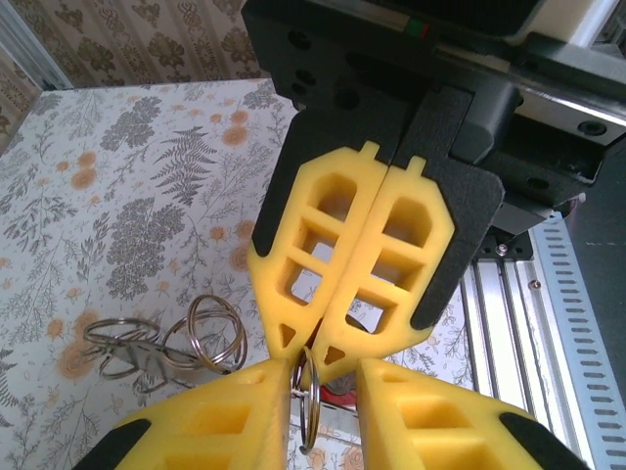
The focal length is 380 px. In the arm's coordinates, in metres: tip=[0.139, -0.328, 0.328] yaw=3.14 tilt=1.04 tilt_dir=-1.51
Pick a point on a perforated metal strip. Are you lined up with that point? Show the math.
Perforated metal strip: at (599, 397)
Where the gripper would land, going straight down: (324, 377)
Offset right in the picture ~ 0.227 m
Offset up in the picture ~ 0.043 m (as if seen from straight overhead; perspective puts the point's pixel below the landing spot)
Picture right, in the arm's axes = (cos(yaw), sin(yaw)) = (cos(3.14), sin(3.14)) = (-1.000, 0.002)
Picture up, in the arm's axes = (-sin(yaw), cos(yaw)) = (-0.002, -1.000)
Move = offset right * picture right + offset up * picture up = 0.227 * (-1.000, 0.002) + 0.043 * (-0.002, -1.000) = (-0.227, -0.043) m
New position = tip + move = (0.139, -0.328) + (-0.227, -0.043) = (-0.088, -0.371) m
Length of the move = sqrt((-0.227)**2 + (-0.043)**2) = 0.231 m
Lined up (within 0.02 m)? 0.231 >= 0.02, so no
